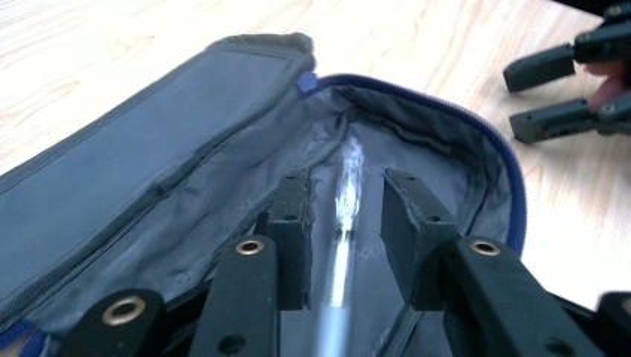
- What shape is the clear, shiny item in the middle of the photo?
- It is long, thin and straight, like a stick.
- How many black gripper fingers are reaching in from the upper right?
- Two fingers
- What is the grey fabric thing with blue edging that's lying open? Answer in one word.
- Pouch
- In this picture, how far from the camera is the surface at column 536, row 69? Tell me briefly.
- The camera is 21.8 centimeters from the surface at column 536, row 69.
